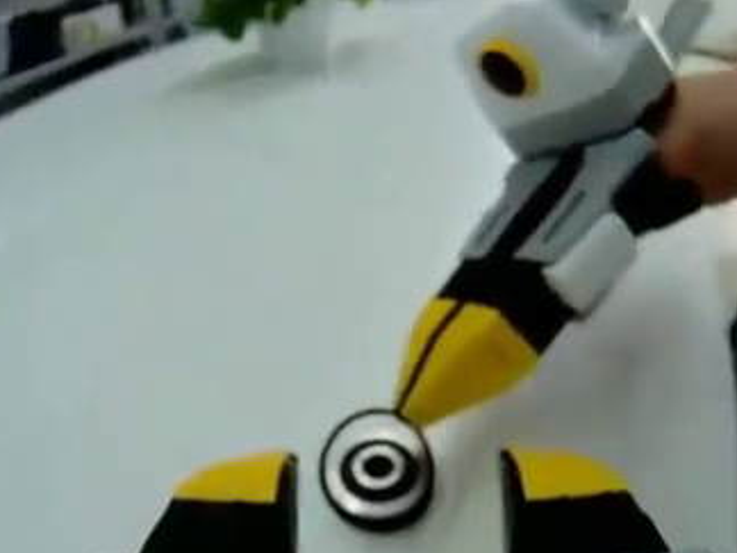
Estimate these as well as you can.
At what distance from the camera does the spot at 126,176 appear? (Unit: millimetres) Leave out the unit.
459

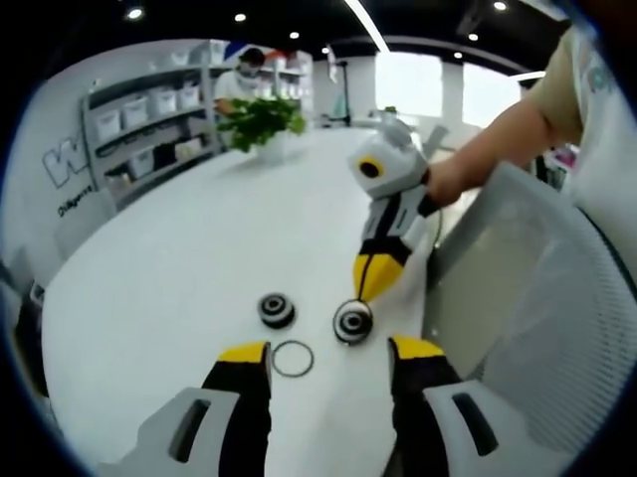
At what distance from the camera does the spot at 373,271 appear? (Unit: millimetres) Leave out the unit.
192

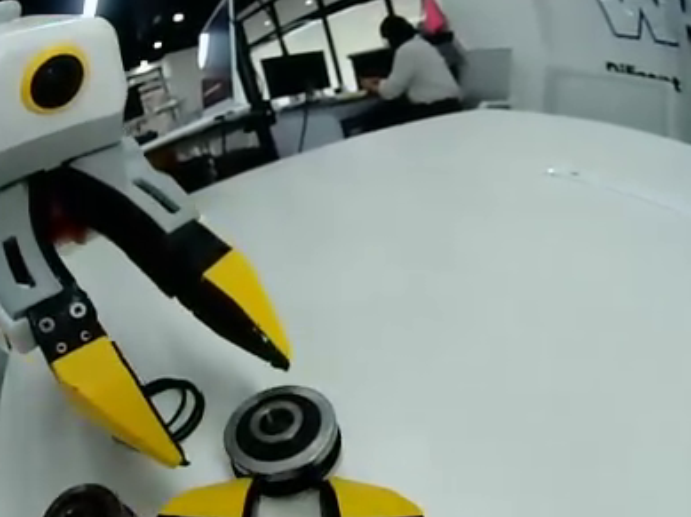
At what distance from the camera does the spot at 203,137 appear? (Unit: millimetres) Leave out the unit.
669

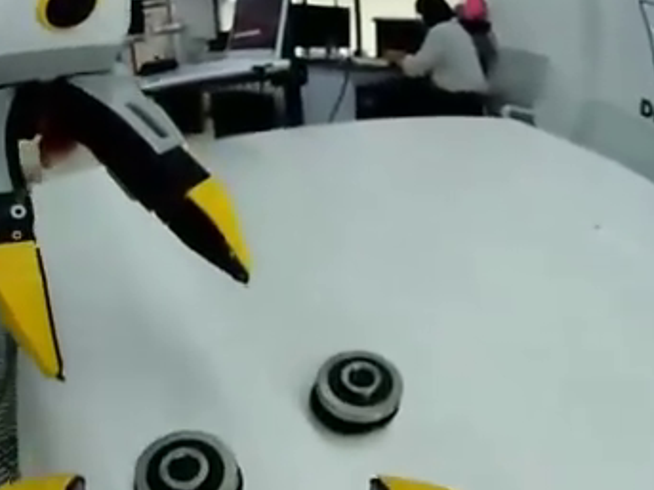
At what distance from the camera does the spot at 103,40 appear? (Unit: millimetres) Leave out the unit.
141

